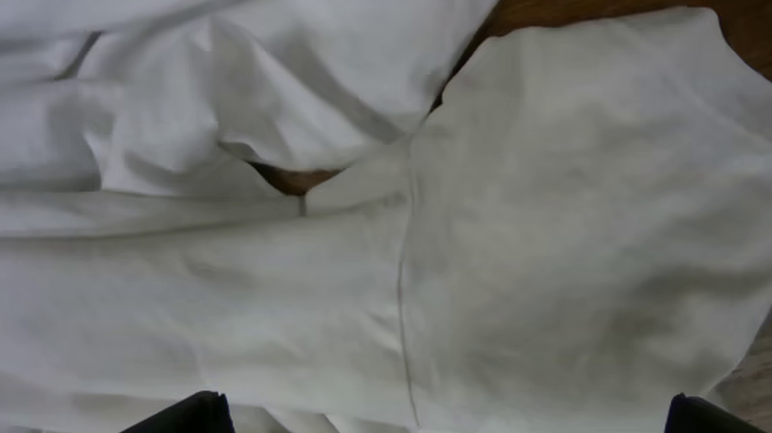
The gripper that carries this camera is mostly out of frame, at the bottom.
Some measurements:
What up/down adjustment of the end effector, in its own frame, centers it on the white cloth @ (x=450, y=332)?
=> down: 3.7 cm
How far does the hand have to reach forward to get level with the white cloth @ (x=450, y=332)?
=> 8.1 cm
